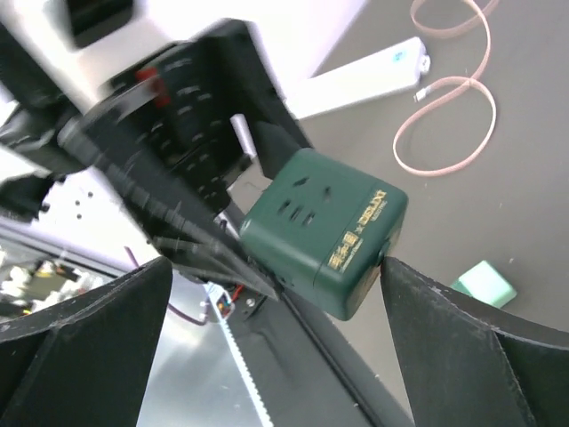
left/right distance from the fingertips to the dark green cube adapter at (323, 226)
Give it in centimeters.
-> right 2.0cm
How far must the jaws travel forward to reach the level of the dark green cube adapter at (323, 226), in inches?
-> 0.4in
